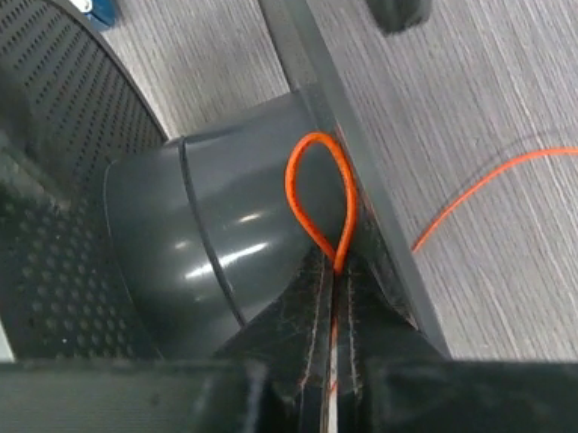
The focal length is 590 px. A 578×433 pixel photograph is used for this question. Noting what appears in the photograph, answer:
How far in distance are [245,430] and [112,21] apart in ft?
0.924

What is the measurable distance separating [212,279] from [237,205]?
0.021 metres

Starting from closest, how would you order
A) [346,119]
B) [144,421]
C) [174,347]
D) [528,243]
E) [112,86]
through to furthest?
[144,421] < [346,119] < [174,347] < [112,86] < [528,243]

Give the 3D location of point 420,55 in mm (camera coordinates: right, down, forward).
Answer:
(65, -80, 284)

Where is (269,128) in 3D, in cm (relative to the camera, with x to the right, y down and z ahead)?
(-0.5, -2.6, 17.2)

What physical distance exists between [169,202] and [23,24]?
5.8 centimetres

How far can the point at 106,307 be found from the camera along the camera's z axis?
14.4cm

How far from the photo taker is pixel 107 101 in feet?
0.655

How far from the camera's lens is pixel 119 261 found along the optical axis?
0.525 feet

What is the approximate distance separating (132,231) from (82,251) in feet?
0.071

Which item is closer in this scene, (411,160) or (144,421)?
(144,421)

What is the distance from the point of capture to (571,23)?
11.01 inches

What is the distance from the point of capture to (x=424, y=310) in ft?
0.320

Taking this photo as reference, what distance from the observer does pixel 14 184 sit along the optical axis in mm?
97

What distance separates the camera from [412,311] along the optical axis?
10.0 centimetres

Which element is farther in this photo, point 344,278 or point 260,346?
point 344,278

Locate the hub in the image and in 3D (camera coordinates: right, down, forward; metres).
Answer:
[186,233], at (-0.027, 0.004, 0.162)

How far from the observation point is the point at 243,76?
0.289 m
